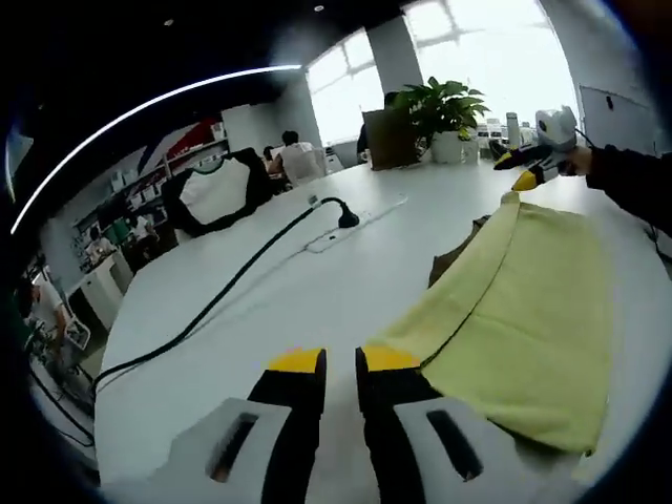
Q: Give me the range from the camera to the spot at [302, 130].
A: 409.2cm.
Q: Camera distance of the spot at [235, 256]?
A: 39.2cm.
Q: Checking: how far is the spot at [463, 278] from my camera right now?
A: 17.1cm.
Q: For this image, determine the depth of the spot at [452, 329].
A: 13.8cm.
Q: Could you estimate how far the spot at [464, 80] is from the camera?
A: 157.0cm.
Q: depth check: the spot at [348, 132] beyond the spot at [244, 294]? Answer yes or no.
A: Yes.
